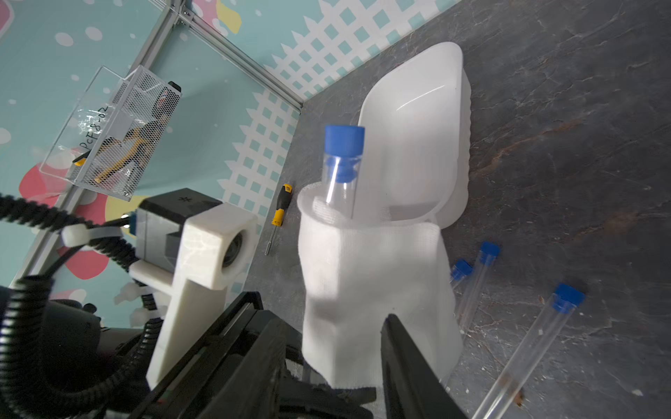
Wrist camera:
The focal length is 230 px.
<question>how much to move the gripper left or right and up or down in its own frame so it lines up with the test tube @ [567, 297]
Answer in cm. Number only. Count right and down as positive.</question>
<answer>[19.1, 6.1]</answer>
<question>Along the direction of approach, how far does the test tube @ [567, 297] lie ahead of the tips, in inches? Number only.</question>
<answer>3.0</answer>
